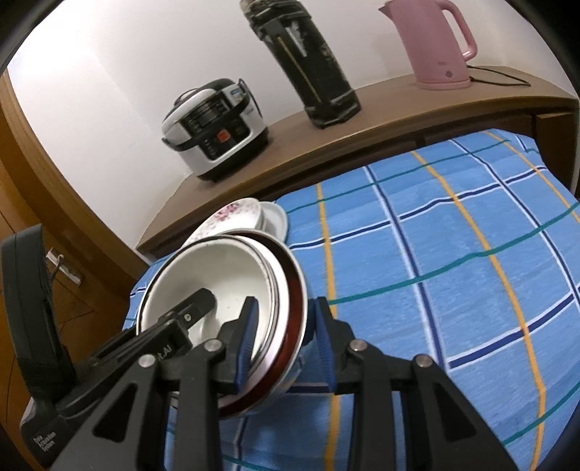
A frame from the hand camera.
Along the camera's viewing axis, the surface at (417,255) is 17.5 centimetres out.
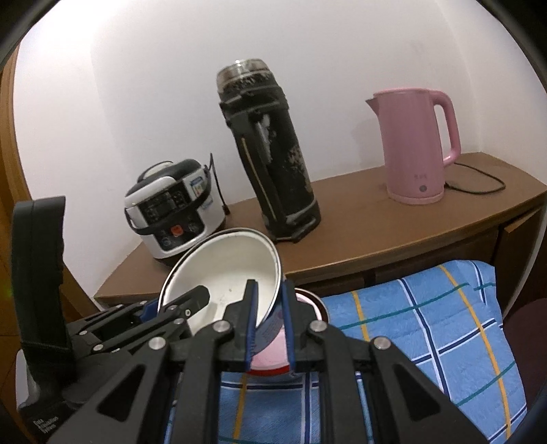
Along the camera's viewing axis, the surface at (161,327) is 9.9 centimetres out.
